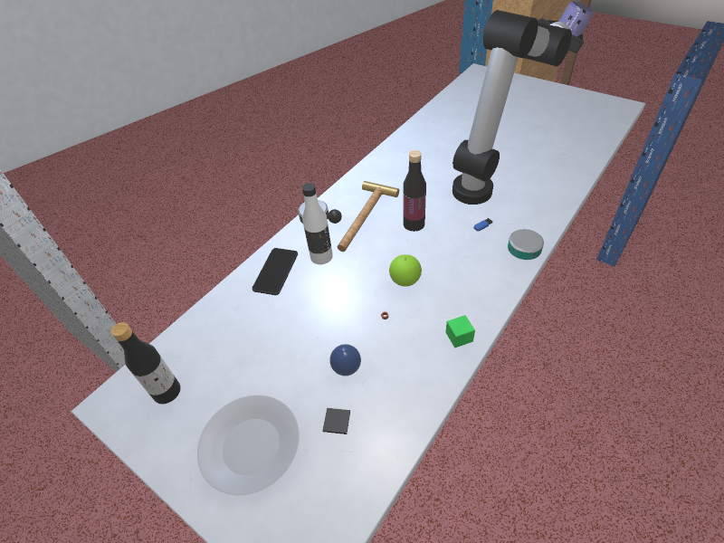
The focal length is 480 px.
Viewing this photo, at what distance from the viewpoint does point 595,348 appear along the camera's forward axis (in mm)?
2088

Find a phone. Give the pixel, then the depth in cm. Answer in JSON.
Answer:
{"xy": [275, 271], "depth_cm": 124.8}

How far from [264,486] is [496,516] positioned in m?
1.124

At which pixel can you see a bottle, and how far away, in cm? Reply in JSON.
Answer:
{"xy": [316, 227], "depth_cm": 117.0}

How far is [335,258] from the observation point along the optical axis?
4.193 feet

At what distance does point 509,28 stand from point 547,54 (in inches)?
6.16

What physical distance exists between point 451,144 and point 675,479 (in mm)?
1421

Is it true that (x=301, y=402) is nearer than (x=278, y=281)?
Yes

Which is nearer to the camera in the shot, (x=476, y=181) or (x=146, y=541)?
(x=476, y=181)

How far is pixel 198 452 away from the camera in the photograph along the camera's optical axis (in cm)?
92.1

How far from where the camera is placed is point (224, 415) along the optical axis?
97.7cm

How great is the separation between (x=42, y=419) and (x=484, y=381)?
1.873 meters

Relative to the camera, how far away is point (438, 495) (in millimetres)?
1731

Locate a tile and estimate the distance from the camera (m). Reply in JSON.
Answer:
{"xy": [337, 421], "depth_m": 0.964}

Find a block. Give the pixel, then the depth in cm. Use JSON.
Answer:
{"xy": [460, 331], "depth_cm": 104.1}

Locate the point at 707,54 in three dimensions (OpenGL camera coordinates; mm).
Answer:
(1284, 806, -1797)

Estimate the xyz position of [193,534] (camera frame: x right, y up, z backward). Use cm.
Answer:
(-59.4, -92.5, -170.0)

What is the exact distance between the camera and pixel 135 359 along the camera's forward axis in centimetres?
91.1

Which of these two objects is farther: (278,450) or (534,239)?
(534,239)

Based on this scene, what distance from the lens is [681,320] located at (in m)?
2.153

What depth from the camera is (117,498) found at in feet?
5.911
